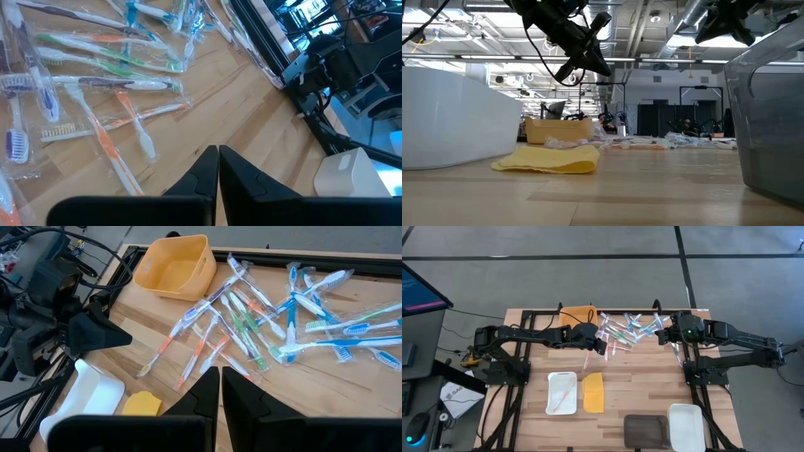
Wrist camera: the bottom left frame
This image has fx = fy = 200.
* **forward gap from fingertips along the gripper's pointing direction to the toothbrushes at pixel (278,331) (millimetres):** 239
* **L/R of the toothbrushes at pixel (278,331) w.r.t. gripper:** right
